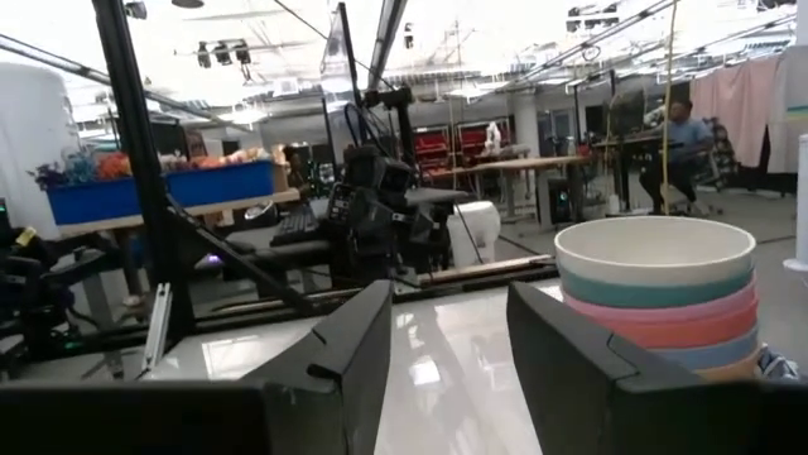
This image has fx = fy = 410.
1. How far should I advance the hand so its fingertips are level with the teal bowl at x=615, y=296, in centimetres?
19 centimetres from the fingertips.
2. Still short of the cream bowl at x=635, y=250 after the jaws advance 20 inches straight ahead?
No.
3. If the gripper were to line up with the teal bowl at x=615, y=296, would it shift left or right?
I'd say right.
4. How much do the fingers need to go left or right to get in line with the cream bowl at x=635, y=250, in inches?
Probably 9 inches right.
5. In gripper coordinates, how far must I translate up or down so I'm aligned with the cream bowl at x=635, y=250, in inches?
It's 4 inches down.
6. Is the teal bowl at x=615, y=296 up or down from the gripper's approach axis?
Shift down.
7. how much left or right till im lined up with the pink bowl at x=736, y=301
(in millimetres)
Just about 235 millimetres right.
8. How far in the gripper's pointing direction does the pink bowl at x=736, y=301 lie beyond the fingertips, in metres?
About 0.17 metres.
